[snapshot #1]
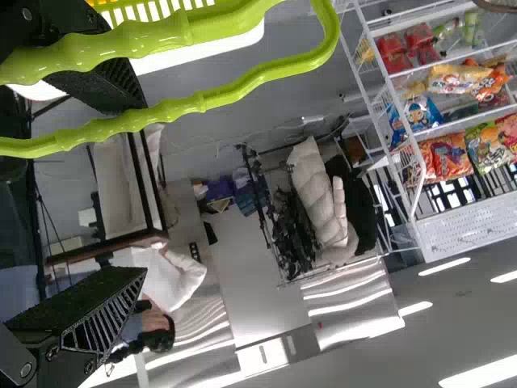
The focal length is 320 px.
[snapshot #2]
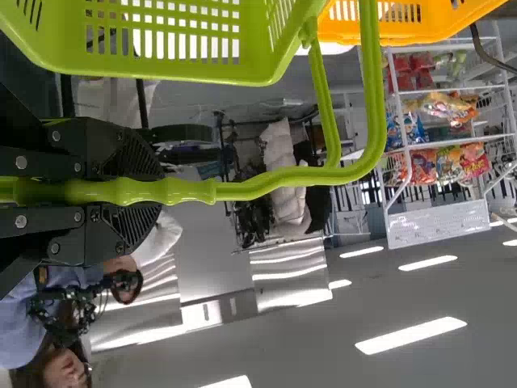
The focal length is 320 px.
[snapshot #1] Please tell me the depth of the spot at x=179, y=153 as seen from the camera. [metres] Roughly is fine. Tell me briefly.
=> Roughly 3.1 metres.
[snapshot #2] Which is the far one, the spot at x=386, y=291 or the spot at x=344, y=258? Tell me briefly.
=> That's the spot at x=344, y=258.
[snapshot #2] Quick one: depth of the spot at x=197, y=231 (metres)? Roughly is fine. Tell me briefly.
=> Roughly 5.0 metres from the viewpoint.
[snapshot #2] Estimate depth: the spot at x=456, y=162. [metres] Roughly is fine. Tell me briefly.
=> Roughly 1.8 metres.
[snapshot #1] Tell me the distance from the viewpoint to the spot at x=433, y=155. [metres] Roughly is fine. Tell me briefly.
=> 1.5 metres, roughly.
